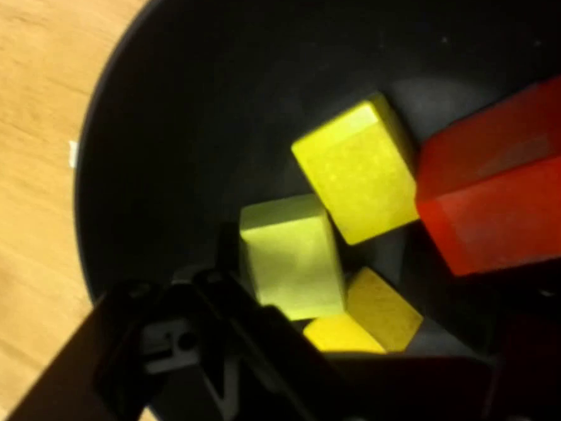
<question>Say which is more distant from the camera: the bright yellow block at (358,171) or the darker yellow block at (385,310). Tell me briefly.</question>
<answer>the darker yellow block</answer>
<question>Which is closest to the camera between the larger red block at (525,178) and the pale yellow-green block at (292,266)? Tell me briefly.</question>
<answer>It's the larger red block.</answer>
